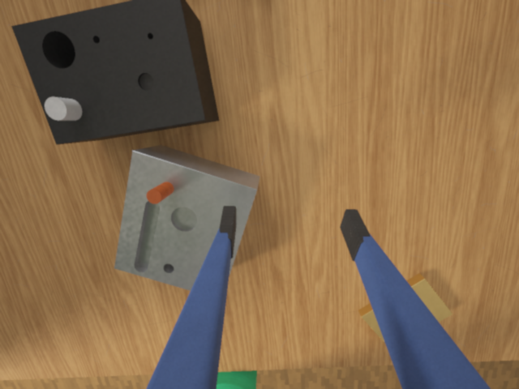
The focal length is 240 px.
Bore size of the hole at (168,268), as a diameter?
approx. 1.2 cm

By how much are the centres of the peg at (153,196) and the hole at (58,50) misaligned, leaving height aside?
approx. 14.6 cm

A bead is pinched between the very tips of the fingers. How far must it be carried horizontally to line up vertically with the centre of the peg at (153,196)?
approx. 11.6 cm

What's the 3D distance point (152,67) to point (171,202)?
approx. 12.2 cm

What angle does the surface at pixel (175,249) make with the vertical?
approx. 90 degrees

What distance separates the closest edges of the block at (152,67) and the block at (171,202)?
approx. 1.6 cm

